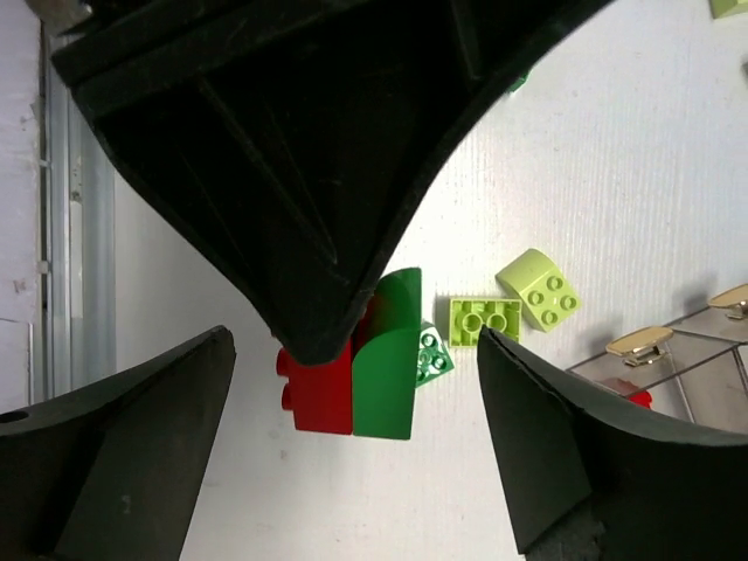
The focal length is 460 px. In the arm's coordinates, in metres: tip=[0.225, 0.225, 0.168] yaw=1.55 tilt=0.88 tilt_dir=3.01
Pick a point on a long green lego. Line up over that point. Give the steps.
Long green lego: pixel (386, 361)
Going straight down, the gripper lands at: (355, 338)
Error right in the image ~ 0.007 m
Error up in the image ~ -0.005 m
Image right, in the arm's axes = (cos(yaw), sin(yaw)) = (cos(1.55), sin(1.55)) = (0.021, 1.000)
Image up, in the arm's axes = (-sin(yaw), cos(yaw)) = (-1.000, 0.021)
Move = error right * image right + error up * image up = 0.007 * (0.021, 1.000) + (-0.005) * (-1.000, 0.021) = (0.005, 0.007) m
New position = tip + move = (0.225, 0.225) + (0.005, 0.007) = (0.230, 0.232) m
Length of the move = sqrt(0.005**2 + 0.007**2) = 0.009 m
Already lined up (within 0.02 m)? 0.009 < 0.02, so yes
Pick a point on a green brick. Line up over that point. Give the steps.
Green brick: pixel (435, 361)
Going straight down, the gripper lands at: (355, 338)
Error right in the image ~ 0.064 m
Error up in the image ~ -0.033 m
Image right, in the arm's axes = (cos(yaw), sin(yaw)) = (cos(1.55), sin(1.55)) = (0.021, 1.000)
Image up, in the arm's axes = (-sin(yaw), cos(yaw)) = (-1.000, 0.021)
Move = error right * image right + error up * image up = 0.064 * (0.021, 1.000) + (-0.033) * (-1.000, 0.021) = (0.034, 0.063) m
New position = tip + move = (0.225, 0.225) + (0.034, 0.063) = (0.259, 0.288) m
Length of the move = sqrt(0.034**2 + 0.063**2) = 0.072 m
Already lined up (within 0.02 m)? 0.072 >= 0.02, so no
